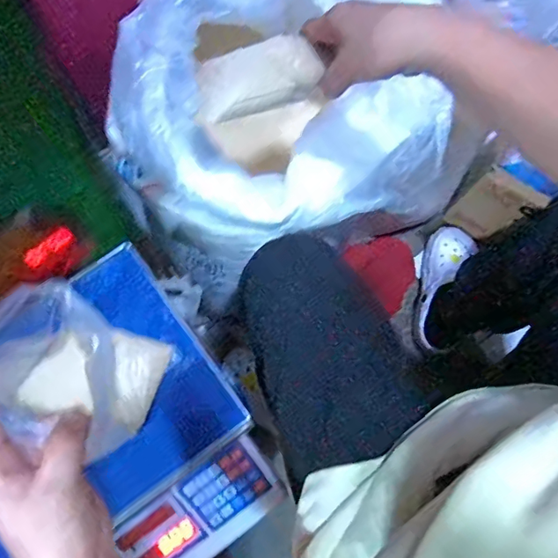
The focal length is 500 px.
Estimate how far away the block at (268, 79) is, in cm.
42.4
